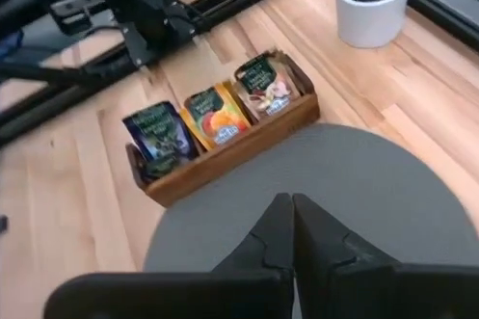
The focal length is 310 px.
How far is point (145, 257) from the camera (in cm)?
39.1
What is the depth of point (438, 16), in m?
0.44
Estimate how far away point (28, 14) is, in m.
0.71
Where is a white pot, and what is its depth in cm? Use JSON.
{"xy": [370, 20], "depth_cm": 42.3}
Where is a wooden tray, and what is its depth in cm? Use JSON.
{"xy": [218, 161], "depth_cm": 39.7}
